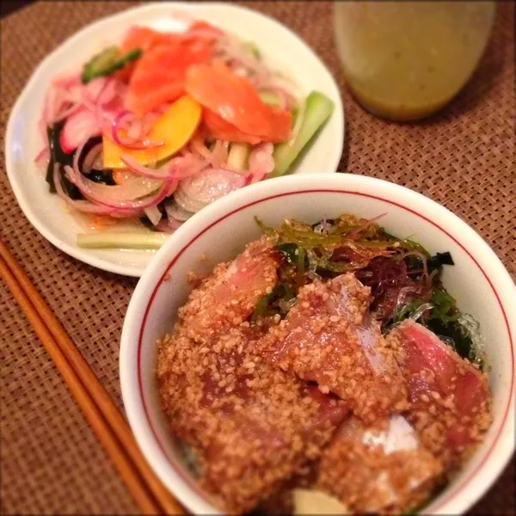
The wakame seaweed piece at (55,153) sits 0.445 m from the camera.
The physical width of the green vegetable stick at (122,240) comes out to 0.008 m.
Between the green vegetable stick at (122,240) and the wakame seaweed piece at (55,153), the distance is 0.063 m.
